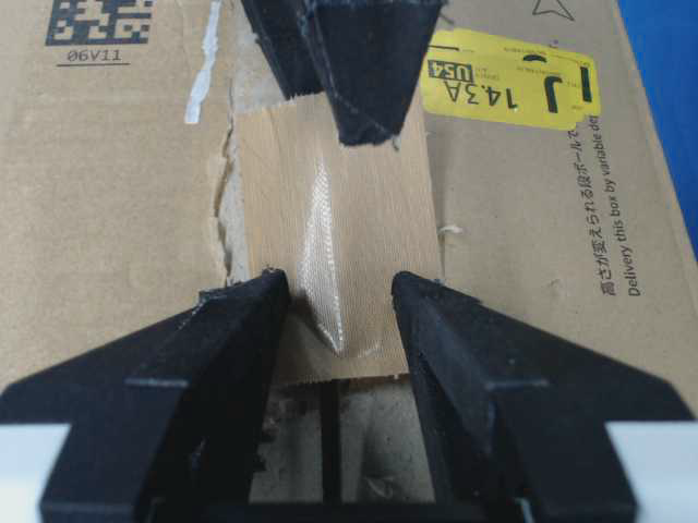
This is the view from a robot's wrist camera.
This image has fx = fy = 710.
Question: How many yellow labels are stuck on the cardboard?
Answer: One

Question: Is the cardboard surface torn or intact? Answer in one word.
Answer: Torn

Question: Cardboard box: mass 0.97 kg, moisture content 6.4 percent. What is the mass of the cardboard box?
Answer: 0.97 kg

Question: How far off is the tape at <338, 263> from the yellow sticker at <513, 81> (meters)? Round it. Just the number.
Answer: 0.09

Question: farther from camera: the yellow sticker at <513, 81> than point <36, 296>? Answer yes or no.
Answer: Yes.

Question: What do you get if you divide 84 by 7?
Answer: Dividing 84 by 7 gives 12.

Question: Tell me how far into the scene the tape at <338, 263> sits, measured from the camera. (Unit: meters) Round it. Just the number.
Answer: 0.17

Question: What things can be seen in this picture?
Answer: Cardboard box, tan patch, black gripper fingers, yellow label, printed code

